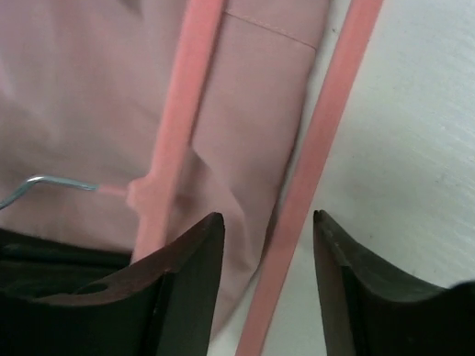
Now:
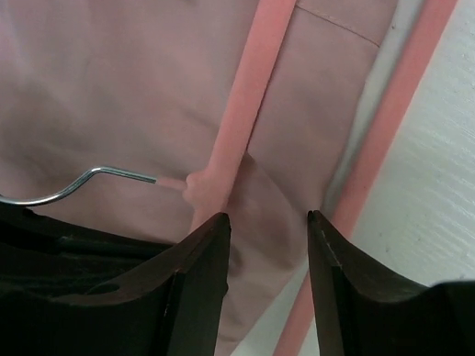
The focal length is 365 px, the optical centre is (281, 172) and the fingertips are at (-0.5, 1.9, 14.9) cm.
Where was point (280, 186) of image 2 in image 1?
[231, 188]
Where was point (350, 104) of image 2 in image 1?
[292, 104]
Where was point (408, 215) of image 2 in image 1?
[357, 213]
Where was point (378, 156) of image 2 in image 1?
[323, 154]
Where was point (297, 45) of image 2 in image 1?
[229, 49]
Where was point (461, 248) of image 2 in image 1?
[411, 244]
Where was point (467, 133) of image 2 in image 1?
[407, 127]
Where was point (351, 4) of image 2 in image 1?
[278, 7]
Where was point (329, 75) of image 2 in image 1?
[264, 76]
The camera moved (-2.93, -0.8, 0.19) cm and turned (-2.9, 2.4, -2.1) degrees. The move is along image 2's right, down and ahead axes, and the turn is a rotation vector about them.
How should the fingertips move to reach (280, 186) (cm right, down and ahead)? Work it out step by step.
Same point in image 1: (231, 188)
Lens distortion: small
Corrected for the turn = (231, 188) rotated by (2.9, -2.4, 2.1) degrees = (215, 167)
Parallax in x = 215 - 280 = -65 px
Pixels from centre = 215 - 281 = -66 px
Depth = (focal length * move right - pixels from centre * move ahead) / parallax = (365 * (-2.93) - (-66) * 0.19) / (-65) = (-1069.45 - (-12.54)) / (-65) = -1056.91 / (-65) = 16.3 cm
Right of the camera = (x - centre x) * depth / focal length = (280 - 281) * 16.3 / 365 = 0.0 cm
Down from the camera = (y - centre y) * depth / focal length = (186 - 172) * 16.3 / 365 = 0.6 cm
From the fingertips = (right, down, depth) - fingertips = (0.0, 0.6, 16.3) - (-0.5, 1.9, 14.9) = (0.5, -1.3, 1.4) cm
Between the fingers? no
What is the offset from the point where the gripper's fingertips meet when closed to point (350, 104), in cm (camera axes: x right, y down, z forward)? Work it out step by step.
Same point in image 1: (292, 104)
Lens distortion: small
Corrected for the turn = (292, 104) rotated by (2.9, -2.4, 2.1) degrees = (280, 85)
Parallax in x = 280 - 350 = -70 px
Pixels from centre = 280 - 281 = -1 px
Depth = (focal length * move right - pixels from centre * move ahead) / parallax = (365 * (-2.93) - (-1) * 0.19) / (-70) = (-1069.45 - (-0.19)) / (-70) = -1069.26 / (-70) = 15.3 cm
Right of the camera = (x - centre x) * depth / focal length = (350 - 281) * 15.3 / 365 = 2.9 cm
Down from the camera = (y - centre y) * depth / focal length = (104 - 172) * 15.3 / 365 = -2.9 cm
From the fingertips = (right, down, depth) - fingertips = (2.9, -2.9, 15.3) - (-0.5, 1.9, 14.9) = (3.4, -4.8, 0.4) cm
Between the fingers? no
